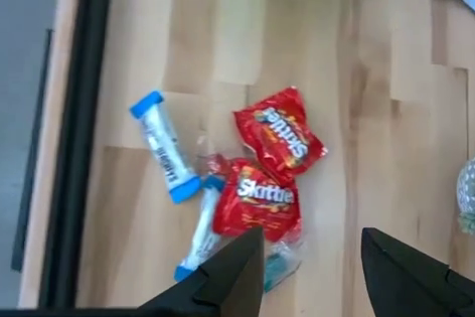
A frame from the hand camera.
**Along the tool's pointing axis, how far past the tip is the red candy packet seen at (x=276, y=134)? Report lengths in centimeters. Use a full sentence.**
For the fingertips to be even with the red candy packet seen at (x=276, y=134), the arm must advance 18.8 centimeters.

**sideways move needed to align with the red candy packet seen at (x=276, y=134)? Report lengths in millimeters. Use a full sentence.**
Centering the tool tip on the red candy packet seen at (x=276, y=134) calls for a sideways translation of 18 millimeters to the left.

